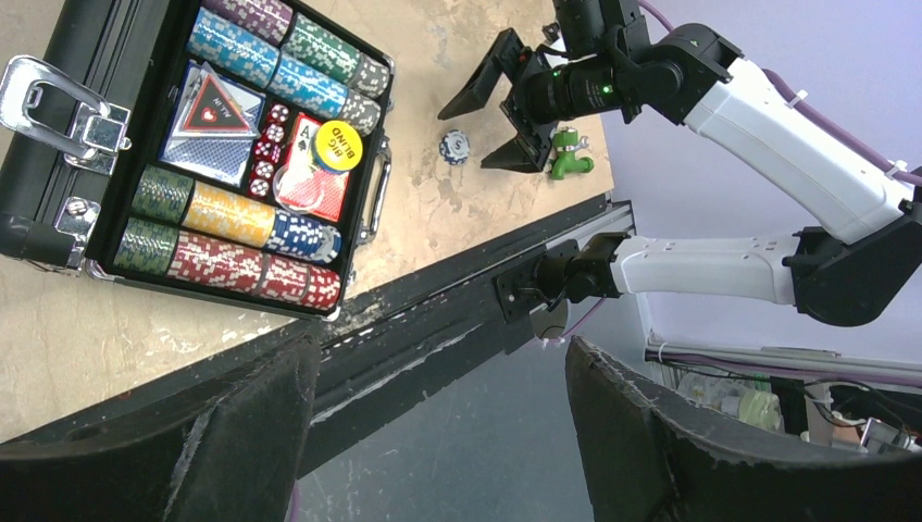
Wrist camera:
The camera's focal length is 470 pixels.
**Question:** Distance from the jaw tips to the yellow disc near 337,140 along the approach axis? Measure in inches. Answer in a sentence.
**Answer:** Along the gripper's pointing direction, the yellow disc near 337,140 lies ahead of the fingertips by 12.7 inches.

**Question:** left or right of the jaws: the yellow disc near 337,140
Answer in a sentence.
**Answer:** For alignment with the yellow disc near 337,140, the direction of travel is left.

